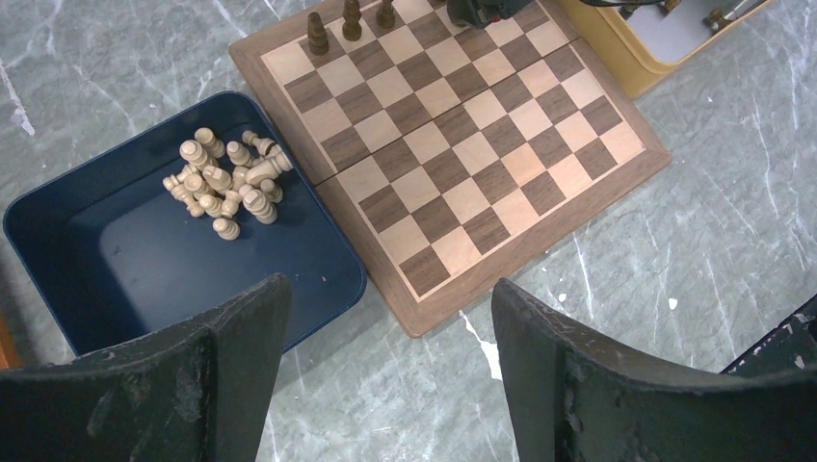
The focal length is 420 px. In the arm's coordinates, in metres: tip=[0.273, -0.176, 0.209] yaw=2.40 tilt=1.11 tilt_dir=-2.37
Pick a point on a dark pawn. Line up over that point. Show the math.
Dark pawn: at (316, 31)
Going straight down, the gripper lands at: (370, 307)
Offset right in the picture ~ -0.052 m
Offset up in the picture ~ 0.213 m
Picture right, in the arm's axes = (cos(yaw), sin(yaw)) = (cos(2.40), sin(2.40)) = (-0.737, 0.675)
Picture up, in the arm's axes = (-sin(yaw), cos(yaw)) = (-0.675, -0.737)
Move = offset right * picture right + offset up * picture up = -0.052 * (-0.737, 0.675) + 0.213 * (-0.675, -0.737) = (-0.105, -0.192) m
New position = tip + move = (0.273, -0.176) + (-0.105, -0.192) = (0.168, -0.368) m
Length of the move = sqrt((-0.105)**2 + (-0.192)**2) = 0.219 m
Already lined up (within 0.02 m)? 0.219 >= 0.02, so no
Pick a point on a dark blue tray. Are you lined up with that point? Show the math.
Dark blue tray: at (131, 264)
Going straight down, the gripper lands at: (370, 307)
Offset right in the picture ~ -0.191 m
Offset up in the picture ~ 0.031 m
Picture right, in the arm's axes = (cos(yaw), sin(yaw)) = (cos(2.40), sin(2.40)) = (-0.737, 0.675)
Picture up, in the arm's axes = (-sin(yaw), cos(yaw)) = (-0.675, -0.737)
Move = offset right * picture right + offset up * picture up = -0.191 * (-0.737, 0.675) + 0.031 * (-0.675, -0.737) = (0.120, -0.152) m
New position = tip + move = (0.273, -0.176) + (0.120, -0.152) = (0.393, -0.328) m
Length of the move = sqrt(0.120**2 + (-0.152)**2) = 0.194 m
Lined up (within 0.02 m)? 0.194 >= 0.02, so no
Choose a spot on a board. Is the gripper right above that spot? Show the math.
Board: at (469, 137)
Going straight down, the gripper lands at: (370, 307)
Offset right in the picture ~ 0.078 m
Offset up in the picture ~ 0.144 m
Picture right, in the arm's axes = (cos(yaw), sin(yaw)) = (cos(2.40), sin(2.40)) = (-0.737, 0.675)
Picture up, in the arm's axes = (-sin(yaw), cos(yaw)) = (-0.675, -0.737)
Move = offset right * picture right + offset up * picture up = 0.078 * (-0.737, 0.675) + 0.144 * (-0.675, -0.737) = (-0.155, -0.053) m
New position = tip + move = (0.273, -0.176) + (-0.155, -0.053) = (0.118, -0.229) m
Length of the move = sqrt((-0.155)**2 + (-0.053)**2) = 0.164 m
Lined up (within 0.02 m)? 0.164 >= 0.02, so no
